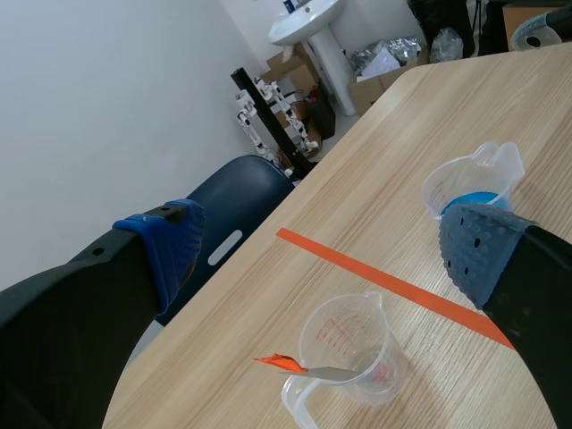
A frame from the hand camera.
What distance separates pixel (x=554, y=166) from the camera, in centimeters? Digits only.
44.1
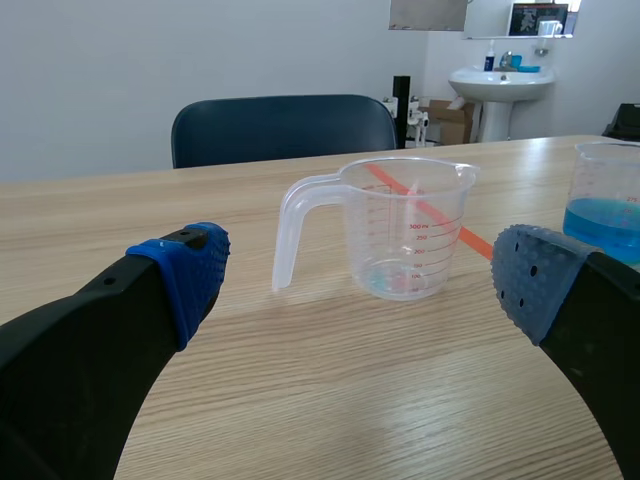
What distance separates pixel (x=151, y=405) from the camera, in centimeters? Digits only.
20.3
